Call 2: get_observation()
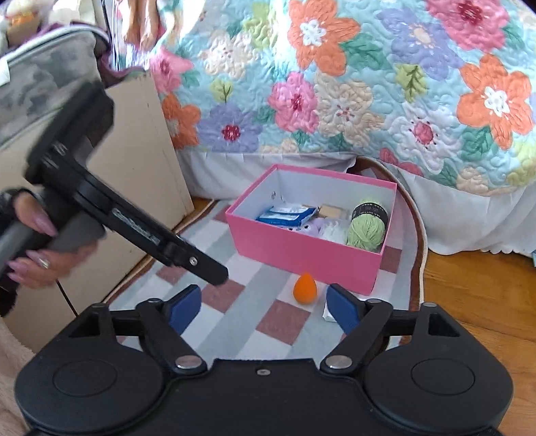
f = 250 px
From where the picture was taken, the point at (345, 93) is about forty-one centimetres away.
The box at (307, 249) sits forty centimetres from the camera.
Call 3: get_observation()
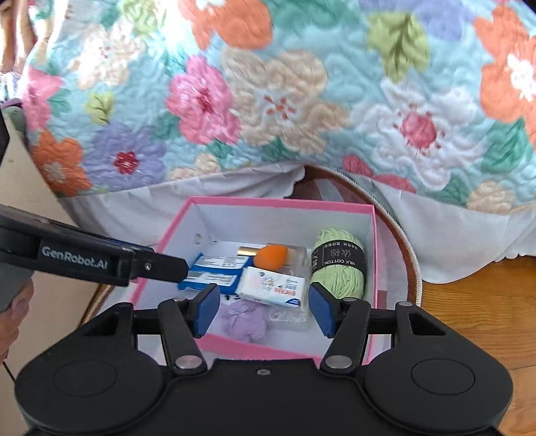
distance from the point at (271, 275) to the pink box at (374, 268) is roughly thirteen centimetres
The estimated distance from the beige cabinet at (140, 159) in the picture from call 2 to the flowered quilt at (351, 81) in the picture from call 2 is forty-five centimetres.
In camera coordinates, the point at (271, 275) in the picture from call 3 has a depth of thirty-two centimetres.
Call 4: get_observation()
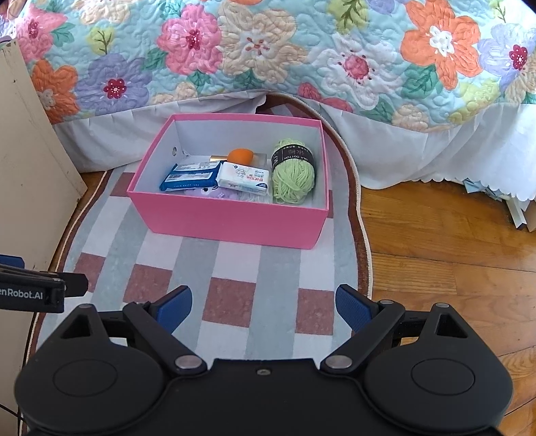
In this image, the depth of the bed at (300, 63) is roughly thirty-four centimetres.
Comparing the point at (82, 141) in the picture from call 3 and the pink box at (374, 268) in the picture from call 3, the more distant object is the point at (82, 141) in the picture from call 3.
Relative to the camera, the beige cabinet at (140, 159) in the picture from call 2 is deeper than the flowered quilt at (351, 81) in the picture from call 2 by eleven centimetres.
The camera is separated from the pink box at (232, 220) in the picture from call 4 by thirty-five centimetres.
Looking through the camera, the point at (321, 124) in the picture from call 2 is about fifty centimetres away.
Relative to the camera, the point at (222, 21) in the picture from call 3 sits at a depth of twenty-one centimetres.
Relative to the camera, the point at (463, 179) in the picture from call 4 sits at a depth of forty-seven centimetres.
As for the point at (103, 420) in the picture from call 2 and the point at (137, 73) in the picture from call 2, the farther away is the point at (137, 73) in the picture from call 2.
